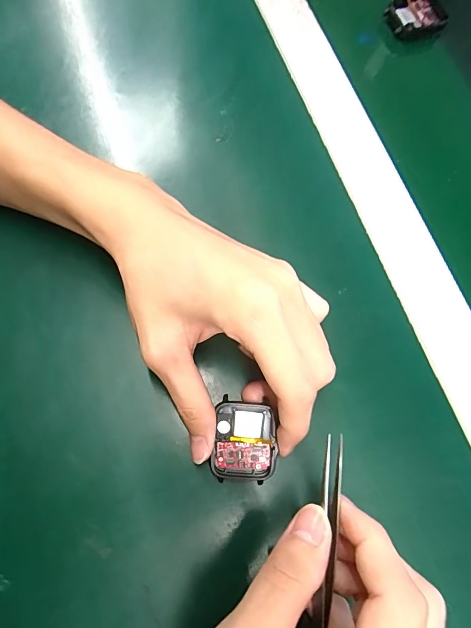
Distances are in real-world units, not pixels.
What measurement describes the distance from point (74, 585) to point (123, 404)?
0.326 ft

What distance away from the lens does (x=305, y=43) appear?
36.8cm

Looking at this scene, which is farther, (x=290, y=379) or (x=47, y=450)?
(x=47, y=450)

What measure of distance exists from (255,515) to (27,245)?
22.3cm

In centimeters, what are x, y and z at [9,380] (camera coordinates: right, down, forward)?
(-13.5, 4.1, 20.7)

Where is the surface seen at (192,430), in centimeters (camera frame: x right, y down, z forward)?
(-2.5, 6.6, 19.7)

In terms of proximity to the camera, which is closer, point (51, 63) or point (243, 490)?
point (243, 490)

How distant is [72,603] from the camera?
0.17 metres

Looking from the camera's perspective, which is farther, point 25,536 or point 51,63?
point 51,63

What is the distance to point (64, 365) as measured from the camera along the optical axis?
218mm

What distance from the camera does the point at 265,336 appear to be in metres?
0.17

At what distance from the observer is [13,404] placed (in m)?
0.20

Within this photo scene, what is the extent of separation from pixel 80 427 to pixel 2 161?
0.16 m

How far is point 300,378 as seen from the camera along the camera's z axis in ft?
0.58

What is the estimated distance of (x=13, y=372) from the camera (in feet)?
0.68

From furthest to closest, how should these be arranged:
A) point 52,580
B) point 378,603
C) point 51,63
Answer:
1. point 51,63
2. point 52,580
3. point 378,603

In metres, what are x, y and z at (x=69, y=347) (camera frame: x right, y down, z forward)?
(-0.105, 0.023, 0.223)

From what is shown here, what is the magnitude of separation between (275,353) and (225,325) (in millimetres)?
27

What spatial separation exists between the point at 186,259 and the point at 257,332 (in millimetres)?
56

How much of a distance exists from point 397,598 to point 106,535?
0.469 feet

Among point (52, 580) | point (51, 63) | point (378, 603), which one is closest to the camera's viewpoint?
point (378, 603)

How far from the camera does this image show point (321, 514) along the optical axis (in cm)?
16.2

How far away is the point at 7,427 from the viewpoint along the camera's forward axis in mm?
202
